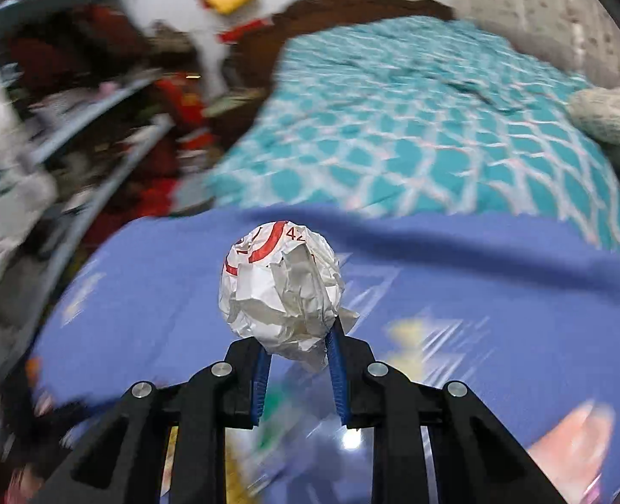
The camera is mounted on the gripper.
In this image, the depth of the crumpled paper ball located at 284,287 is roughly 8.9 centimeters.
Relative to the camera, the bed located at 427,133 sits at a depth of 47.4 centimeters.
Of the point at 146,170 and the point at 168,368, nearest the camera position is the point at 168,368.
